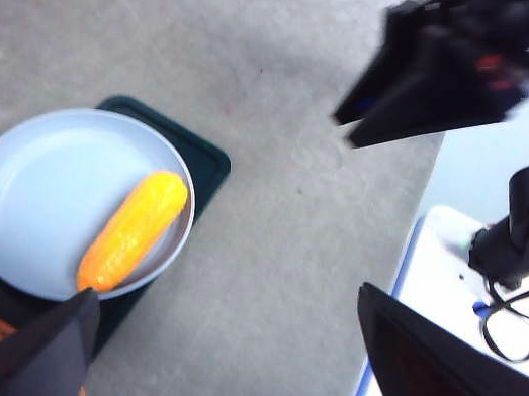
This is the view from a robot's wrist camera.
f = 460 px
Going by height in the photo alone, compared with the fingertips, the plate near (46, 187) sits higher.
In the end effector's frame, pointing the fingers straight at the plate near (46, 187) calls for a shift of 184 mm left and 89 mm down.
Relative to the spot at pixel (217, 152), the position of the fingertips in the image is lower.
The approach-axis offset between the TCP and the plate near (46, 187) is 324 mm.
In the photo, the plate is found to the left of the gripper.
